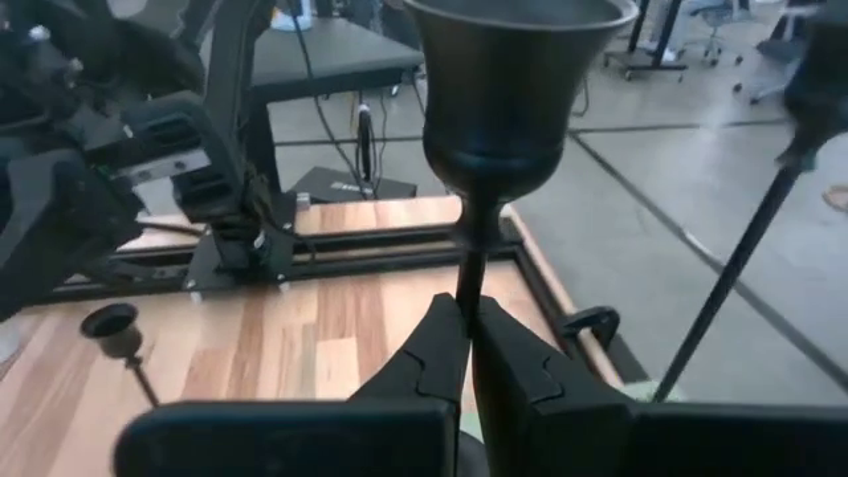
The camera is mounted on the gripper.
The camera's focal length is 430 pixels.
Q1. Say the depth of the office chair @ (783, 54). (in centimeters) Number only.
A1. 384.9

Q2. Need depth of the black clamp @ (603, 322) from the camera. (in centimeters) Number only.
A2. 48.4

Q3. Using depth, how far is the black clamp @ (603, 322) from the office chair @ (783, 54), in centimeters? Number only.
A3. 485.4

